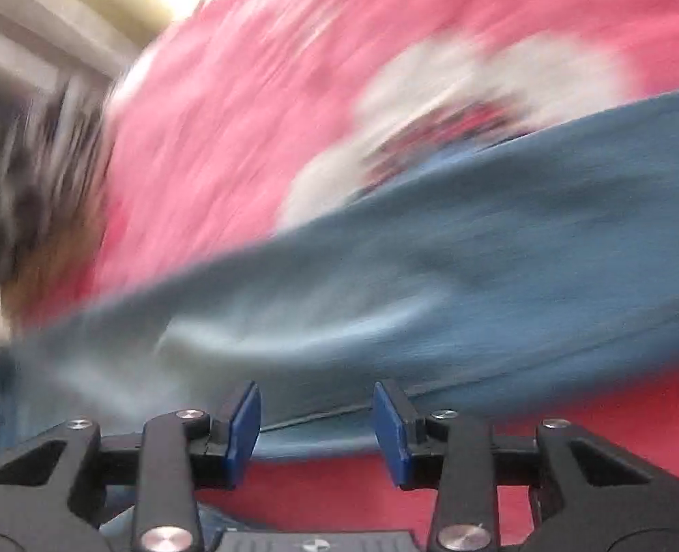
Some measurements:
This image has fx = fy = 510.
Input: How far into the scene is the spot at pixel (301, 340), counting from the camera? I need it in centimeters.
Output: Its depth is about 23.9 cm.
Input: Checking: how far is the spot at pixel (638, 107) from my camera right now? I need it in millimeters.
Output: Around 178 mm.
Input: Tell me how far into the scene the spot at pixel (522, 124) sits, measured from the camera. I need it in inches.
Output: About 8.4 in from the camera.
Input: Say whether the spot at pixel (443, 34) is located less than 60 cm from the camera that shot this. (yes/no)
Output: yes
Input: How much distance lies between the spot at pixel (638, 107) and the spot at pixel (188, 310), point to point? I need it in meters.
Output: That's roughly 0.258 m.
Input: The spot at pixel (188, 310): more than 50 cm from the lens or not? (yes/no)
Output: no
